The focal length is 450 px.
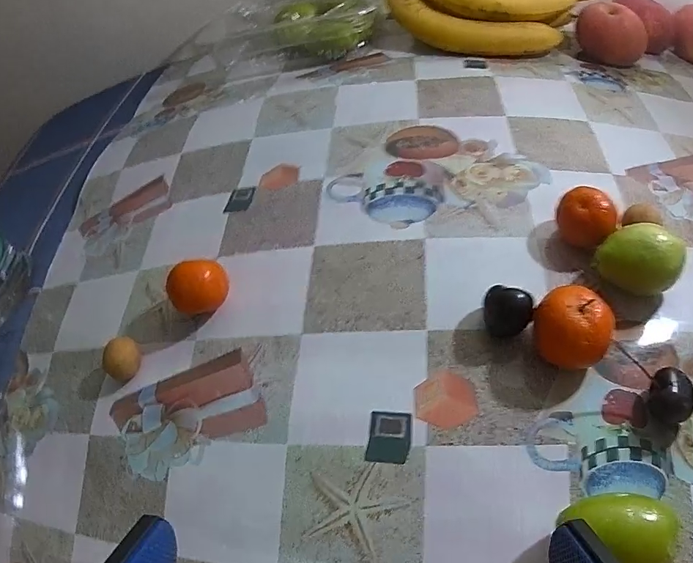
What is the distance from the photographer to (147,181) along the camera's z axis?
1.124 ft

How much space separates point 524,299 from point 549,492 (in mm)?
95

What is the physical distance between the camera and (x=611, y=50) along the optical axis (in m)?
0.399

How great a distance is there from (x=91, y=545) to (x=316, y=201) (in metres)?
0.250

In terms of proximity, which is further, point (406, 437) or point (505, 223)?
point (505, 223)

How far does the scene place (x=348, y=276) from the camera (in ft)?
0.856

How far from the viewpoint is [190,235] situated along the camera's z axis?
0.973ft

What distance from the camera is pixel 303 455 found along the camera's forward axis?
197 mm

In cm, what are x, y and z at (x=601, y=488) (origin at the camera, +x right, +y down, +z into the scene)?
(12.3, 9.2, 17.3)

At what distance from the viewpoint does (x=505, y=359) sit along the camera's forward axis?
0.722 feet

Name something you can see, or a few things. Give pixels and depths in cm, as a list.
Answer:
- lone tangerine (198, 286): 23.8 cm
- small tan fruit (121, 357): 22.9 cm
- patterned tablecloth (351, 282): 25.8 cm
- green mango (630, 531): 13.5 cm

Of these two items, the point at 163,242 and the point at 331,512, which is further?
the point at 163,242

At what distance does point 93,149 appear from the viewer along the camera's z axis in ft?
1.311

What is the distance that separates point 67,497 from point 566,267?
321 millimetres

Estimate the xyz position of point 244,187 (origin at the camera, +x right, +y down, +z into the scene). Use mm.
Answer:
(-74, -71, 320)

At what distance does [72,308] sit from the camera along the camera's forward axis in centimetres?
27.1

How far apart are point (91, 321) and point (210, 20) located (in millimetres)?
455

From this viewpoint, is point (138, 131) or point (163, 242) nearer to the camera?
point (163, 242)
